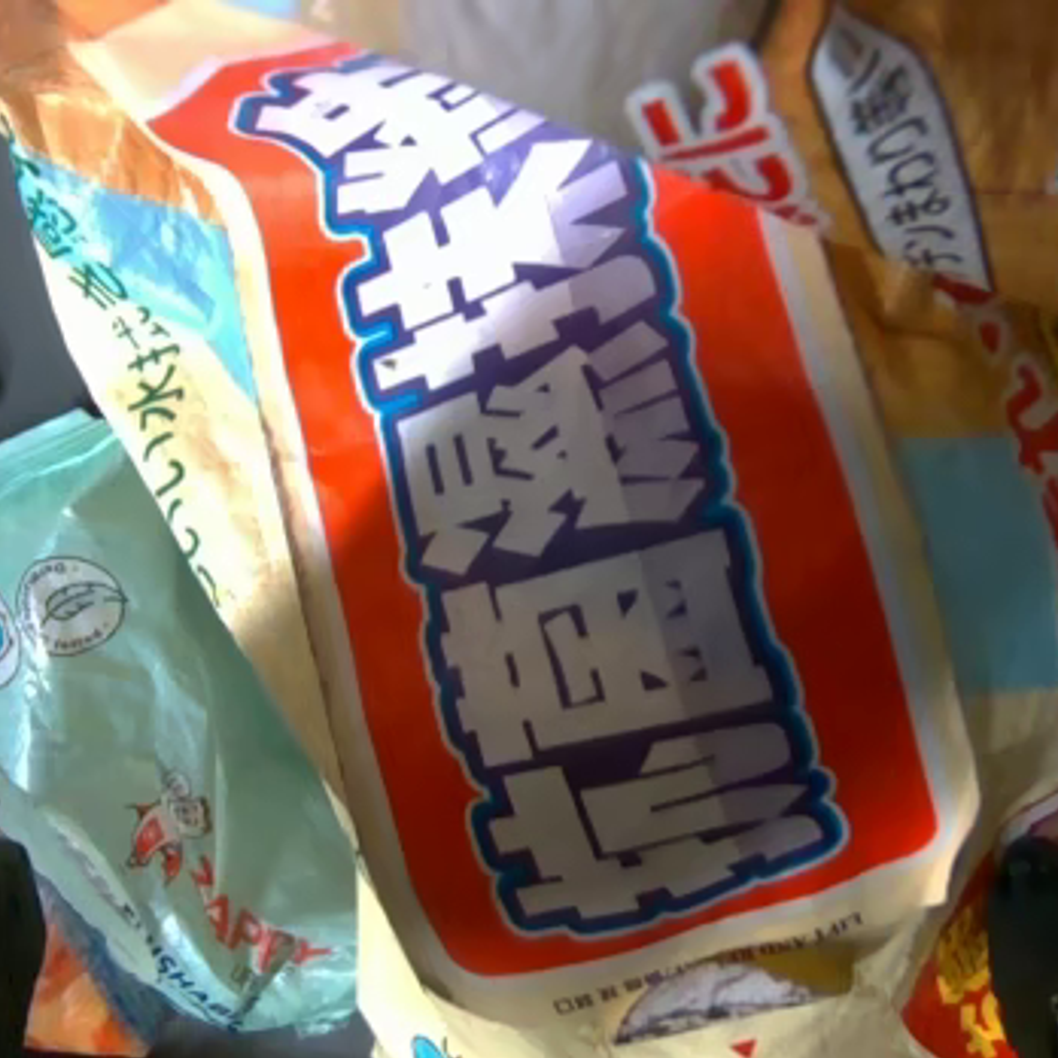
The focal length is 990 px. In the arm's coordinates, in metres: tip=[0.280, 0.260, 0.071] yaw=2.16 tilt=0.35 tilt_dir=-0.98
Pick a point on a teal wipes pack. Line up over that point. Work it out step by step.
Teal wipes pack: pixel (47, 633)
Where the gripper would land: (492, 897)
Error right in the picture ≈ -0.076 m
Error up in the picture ≈ -0.001 m
Picture right, in the arm's axes = (cos(yaw), sin(yaw)) = (cos(2.16), sin(2.16)) = (-0.556, 0.831)
Picture up, in the arm's axes = (-sin(yaw), cos(yaw)) = (-0.831, -0.556)
Move = error right × picture right + error up × picture up = -0.076 × (-0.556, 0.831) + (-0.001) × (-0.831, -0.556) = (0.043, -0.063) m
Goal = tip + move = (0.280, 0.260) + (0.043, -0.063) = (0.323, 0.197) m
Distance to move = √(0.043² + (-0.063)²) = 0.076 m
Lined up to begin with (within 0.02 m)? 0.076 ≥ 0.02, so no
